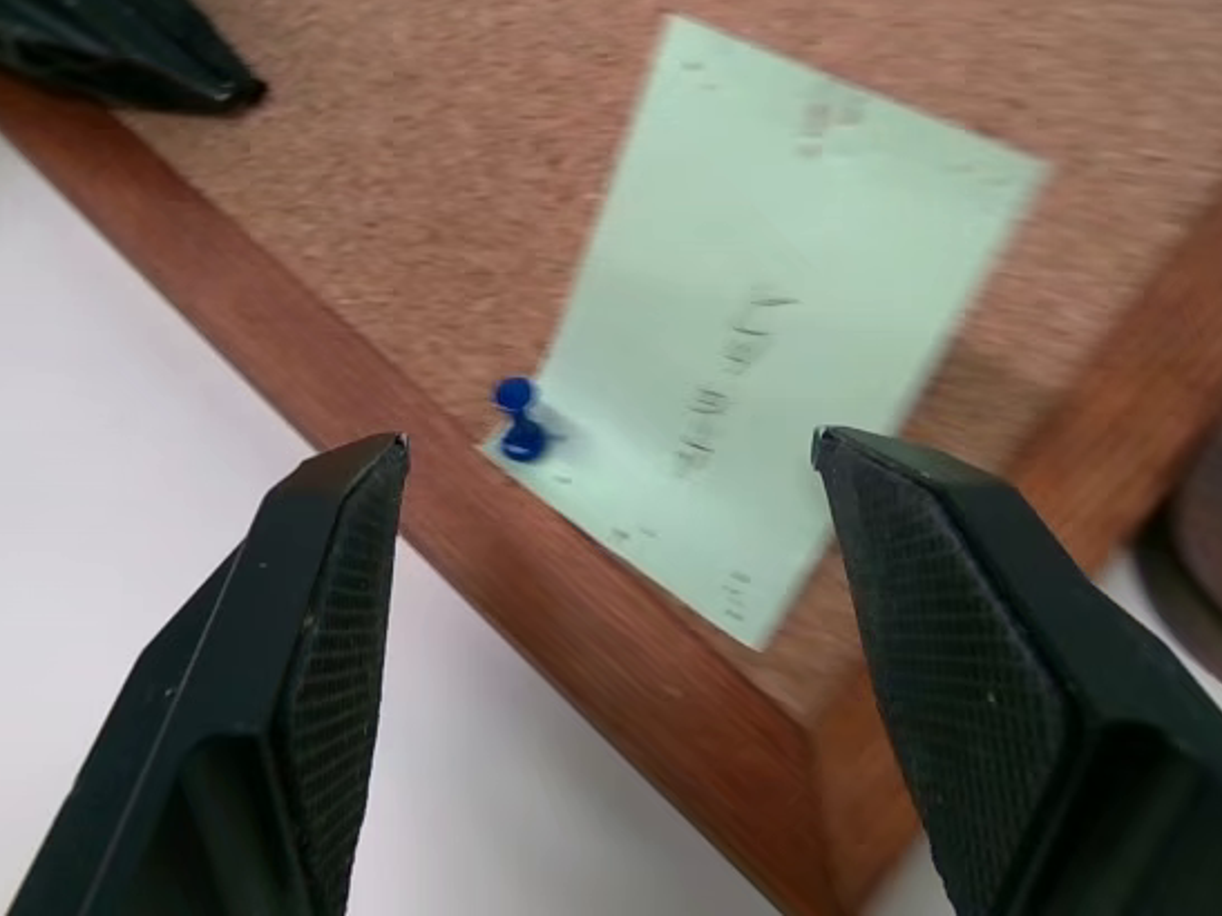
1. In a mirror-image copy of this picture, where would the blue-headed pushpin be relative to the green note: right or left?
right
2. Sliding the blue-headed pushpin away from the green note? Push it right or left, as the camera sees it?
left
